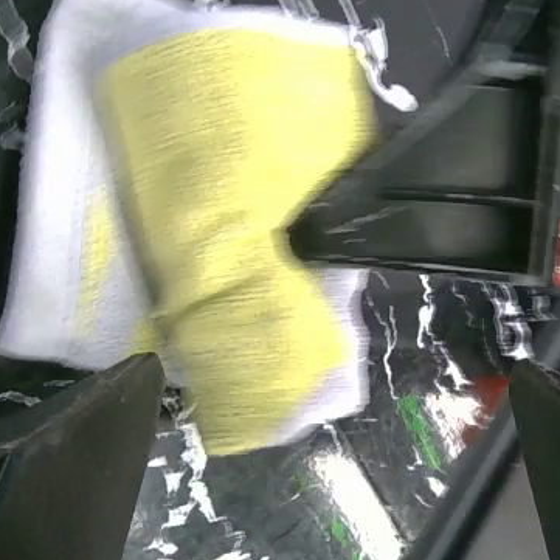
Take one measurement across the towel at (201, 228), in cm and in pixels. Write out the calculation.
Actual size ≈ 11.2 cm
Opposite edges: (177, 383), (236, 8)
Apparent size = sqrt((236 - 177)^2 + (383 - 8)^2) = 380 px
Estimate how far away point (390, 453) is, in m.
0.278
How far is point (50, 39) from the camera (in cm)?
16.7
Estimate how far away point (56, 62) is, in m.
0.167
